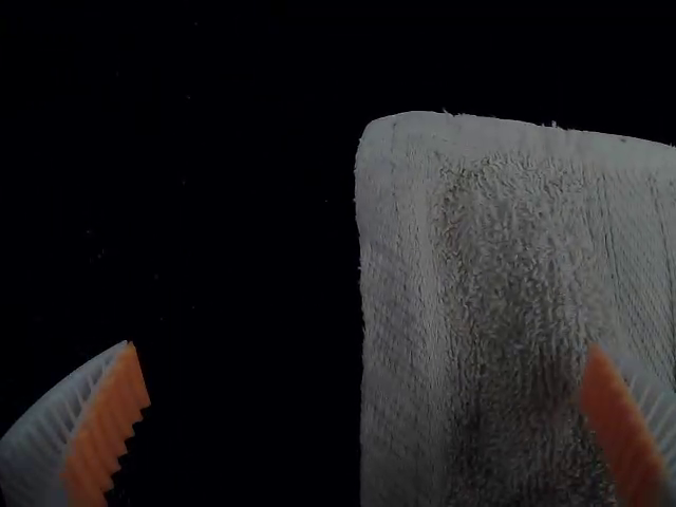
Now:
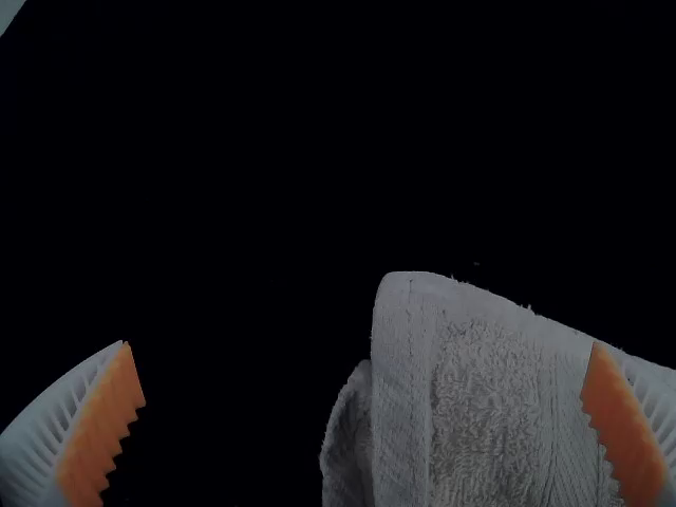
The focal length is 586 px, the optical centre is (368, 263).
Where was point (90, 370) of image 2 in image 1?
on the gripper
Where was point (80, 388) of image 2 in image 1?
on the gripper
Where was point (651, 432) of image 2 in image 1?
on the gripper
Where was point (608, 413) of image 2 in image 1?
on the gripper
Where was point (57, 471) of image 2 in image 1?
on the gripper
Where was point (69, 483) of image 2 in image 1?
on the gripper
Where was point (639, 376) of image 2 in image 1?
on the gripper
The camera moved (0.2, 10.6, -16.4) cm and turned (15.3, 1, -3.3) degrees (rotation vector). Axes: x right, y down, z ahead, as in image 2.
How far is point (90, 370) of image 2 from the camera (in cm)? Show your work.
Same point in image 1: it moves with the camera, so can't triangulate
Depth ~ 9.6 cm
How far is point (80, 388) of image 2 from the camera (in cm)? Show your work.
Same point in image 1: it moves with the camera, so can't triangulate
Depth ~ 9.3 cm
